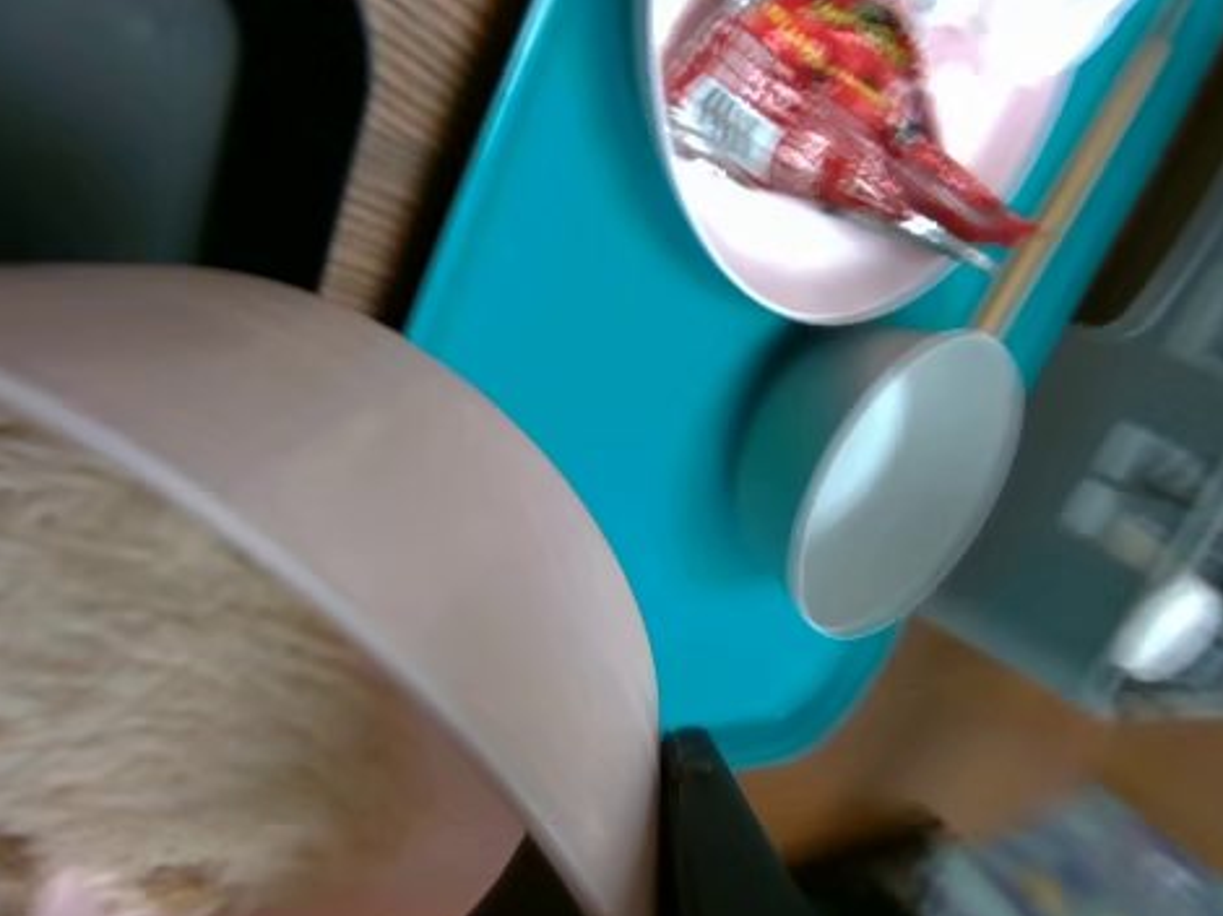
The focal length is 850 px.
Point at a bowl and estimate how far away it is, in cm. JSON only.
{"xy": [844, 404], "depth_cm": 26.1}
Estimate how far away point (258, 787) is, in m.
0.123
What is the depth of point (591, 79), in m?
0.211
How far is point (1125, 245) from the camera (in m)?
0.421
